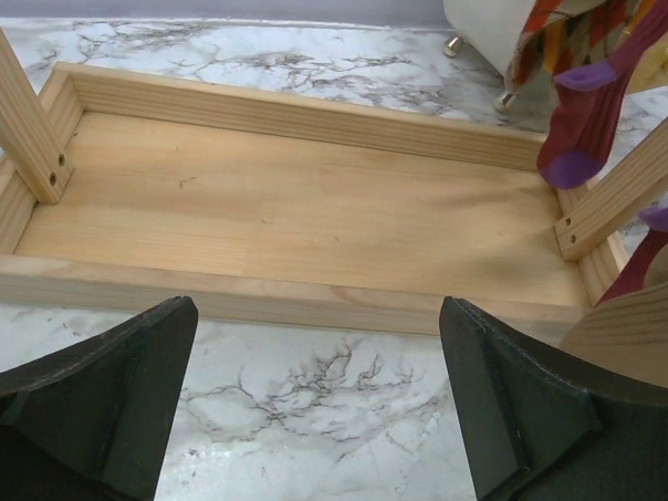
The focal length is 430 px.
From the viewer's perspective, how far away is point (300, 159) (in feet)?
1.550

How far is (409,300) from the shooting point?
35.1 cm

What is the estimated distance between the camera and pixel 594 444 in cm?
6.2

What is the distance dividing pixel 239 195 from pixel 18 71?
0.644ft

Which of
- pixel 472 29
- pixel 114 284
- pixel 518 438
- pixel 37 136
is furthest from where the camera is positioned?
pixel 472 29

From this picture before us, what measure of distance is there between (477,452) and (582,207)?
0.403 metres

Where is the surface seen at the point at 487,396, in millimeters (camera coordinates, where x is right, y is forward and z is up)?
(38, 105, -36)

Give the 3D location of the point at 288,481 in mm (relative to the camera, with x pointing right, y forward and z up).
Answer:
(-33, 312, -168)

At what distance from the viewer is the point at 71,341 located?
1.117 ft

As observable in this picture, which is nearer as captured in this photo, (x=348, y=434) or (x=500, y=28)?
(x=348, y=434)

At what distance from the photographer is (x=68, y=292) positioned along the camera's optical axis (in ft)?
1.086

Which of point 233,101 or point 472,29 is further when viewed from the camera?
point 472,29

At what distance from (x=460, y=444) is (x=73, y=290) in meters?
0.327

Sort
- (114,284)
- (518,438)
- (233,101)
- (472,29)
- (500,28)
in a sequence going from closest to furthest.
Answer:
(518,438)
(114,284)
(233,101)
(500,28)
(472,29)

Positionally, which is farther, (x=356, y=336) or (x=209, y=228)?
(x=209, y=228)

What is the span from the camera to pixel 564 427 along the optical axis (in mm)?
70

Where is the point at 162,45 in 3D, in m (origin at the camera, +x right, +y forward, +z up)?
(-0.220, 0.551, 0.261)

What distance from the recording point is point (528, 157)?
0.507 meters

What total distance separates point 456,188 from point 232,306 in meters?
0.286

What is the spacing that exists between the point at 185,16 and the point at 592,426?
0.678 m

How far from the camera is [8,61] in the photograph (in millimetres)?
306

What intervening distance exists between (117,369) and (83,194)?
37.0 cm

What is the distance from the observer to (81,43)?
52.9 centimetres
